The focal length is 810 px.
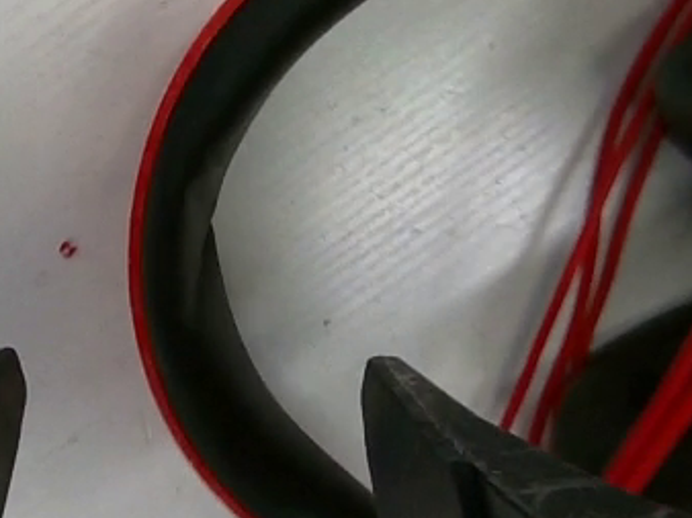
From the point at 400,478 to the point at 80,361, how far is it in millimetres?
107

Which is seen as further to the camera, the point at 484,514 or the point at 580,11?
the point at 580,11

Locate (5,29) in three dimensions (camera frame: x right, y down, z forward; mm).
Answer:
(-75, -51, 168)

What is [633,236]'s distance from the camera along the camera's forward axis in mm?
212

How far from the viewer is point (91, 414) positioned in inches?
7.77

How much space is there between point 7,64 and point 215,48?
56 mm

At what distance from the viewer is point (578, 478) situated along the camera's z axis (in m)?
0.092

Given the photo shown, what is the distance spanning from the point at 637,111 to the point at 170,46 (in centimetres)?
11.0

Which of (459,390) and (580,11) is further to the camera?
(459,390)

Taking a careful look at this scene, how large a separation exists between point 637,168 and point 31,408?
0.526 ft

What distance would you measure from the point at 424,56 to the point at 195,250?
0.232 ft

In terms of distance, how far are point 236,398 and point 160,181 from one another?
53 mm

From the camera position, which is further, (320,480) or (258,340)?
(258,340)

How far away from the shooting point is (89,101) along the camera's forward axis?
17.6 centimetres

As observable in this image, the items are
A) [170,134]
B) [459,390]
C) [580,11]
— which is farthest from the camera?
[459,390]

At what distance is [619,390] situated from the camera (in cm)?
20.2

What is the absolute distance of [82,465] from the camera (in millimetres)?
201

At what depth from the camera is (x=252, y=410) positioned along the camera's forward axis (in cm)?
17.8

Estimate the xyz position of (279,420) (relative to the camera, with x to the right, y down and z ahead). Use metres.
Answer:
(-0.016, 0.037, 0.185)

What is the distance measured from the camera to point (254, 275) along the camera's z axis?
196mm

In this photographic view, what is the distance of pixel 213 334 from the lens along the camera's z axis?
6.86 inches

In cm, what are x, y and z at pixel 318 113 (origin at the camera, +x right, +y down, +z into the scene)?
(-0.7, -3.3, 18.8)

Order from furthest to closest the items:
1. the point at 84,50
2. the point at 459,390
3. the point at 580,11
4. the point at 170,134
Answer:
the point at 459,390 → the point at 580,11 → the point at 84,50 → the point at 170,134
